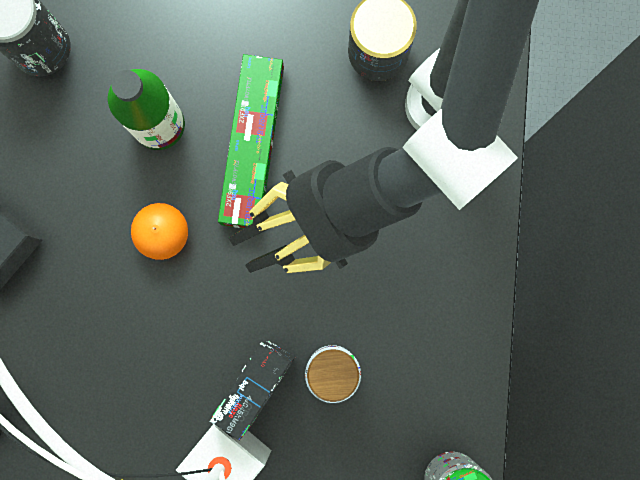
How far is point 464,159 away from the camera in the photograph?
2.387ft

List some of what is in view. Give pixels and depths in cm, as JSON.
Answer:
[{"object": "box", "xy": [251, 139], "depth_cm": 115.3}, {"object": "jar", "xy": [332, 374], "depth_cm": 104.5}]

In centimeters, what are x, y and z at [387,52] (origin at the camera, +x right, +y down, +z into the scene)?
(7.5, -20.8, 109.0)

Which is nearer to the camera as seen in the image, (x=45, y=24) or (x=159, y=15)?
(x=45, y=24)

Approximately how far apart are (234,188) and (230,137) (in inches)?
2.39

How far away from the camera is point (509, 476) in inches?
78.17

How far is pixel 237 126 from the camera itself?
115.5 centimetres

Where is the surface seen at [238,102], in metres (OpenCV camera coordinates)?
(-0.096, -0.162, 1.158)

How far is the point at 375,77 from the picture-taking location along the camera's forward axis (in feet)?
3.867

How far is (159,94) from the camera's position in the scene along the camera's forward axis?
1.048 m

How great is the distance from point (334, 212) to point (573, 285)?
858 mm

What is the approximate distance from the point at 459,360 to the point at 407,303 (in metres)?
0.091

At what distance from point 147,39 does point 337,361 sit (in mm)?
467

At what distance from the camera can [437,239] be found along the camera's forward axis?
118.1cm

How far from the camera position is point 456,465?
41.14 inches

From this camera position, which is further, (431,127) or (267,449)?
(267,449)

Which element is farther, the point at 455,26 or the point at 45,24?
the point at 45,24

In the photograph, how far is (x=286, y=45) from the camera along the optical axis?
120.4cm
